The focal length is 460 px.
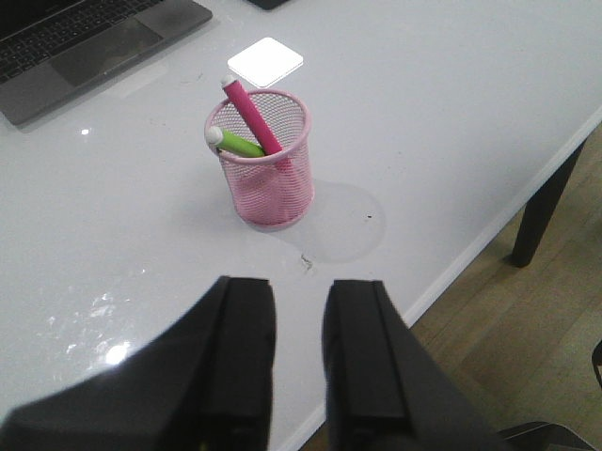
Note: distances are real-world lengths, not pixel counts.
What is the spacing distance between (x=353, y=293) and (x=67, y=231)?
16.96 inches

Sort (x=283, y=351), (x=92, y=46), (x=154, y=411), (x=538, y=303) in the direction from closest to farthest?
(x=154, y=411) < (x=283, y=351) < (x=92, y=46) < (x=538, y=303)

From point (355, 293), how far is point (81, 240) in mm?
416

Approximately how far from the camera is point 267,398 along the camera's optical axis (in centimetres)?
7.8

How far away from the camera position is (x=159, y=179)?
49.2 centimetres

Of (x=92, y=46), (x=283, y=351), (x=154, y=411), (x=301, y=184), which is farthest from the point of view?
(x=92, y=46)

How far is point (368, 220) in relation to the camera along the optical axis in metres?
0.436

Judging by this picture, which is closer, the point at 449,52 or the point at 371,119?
the point at 371,119

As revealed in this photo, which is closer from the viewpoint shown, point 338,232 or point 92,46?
point 338,232

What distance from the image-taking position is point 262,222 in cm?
43.4

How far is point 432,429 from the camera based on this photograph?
6.9cm

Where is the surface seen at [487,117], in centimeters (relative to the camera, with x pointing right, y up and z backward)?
(20.0, 9.4, -50.0)

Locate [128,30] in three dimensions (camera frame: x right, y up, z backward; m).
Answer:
(-0.244, 0.246, -0.655)

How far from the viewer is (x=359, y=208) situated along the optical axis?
1.460ft

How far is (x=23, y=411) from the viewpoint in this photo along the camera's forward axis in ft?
0.209

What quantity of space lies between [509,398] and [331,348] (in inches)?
43.84

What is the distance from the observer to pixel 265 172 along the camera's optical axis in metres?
0.373

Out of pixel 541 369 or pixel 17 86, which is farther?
pixel 541 369

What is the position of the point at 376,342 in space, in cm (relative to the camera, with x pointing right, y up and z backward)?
(1.4, -2.7, -9.0)

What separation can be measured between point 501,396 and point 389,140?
811 millimetres

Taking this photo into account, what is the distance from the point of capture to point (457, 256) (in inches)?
15.95

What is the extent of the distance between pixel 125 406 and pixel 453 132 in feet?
1.568

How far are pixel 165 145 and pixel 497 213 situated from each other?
0.356m
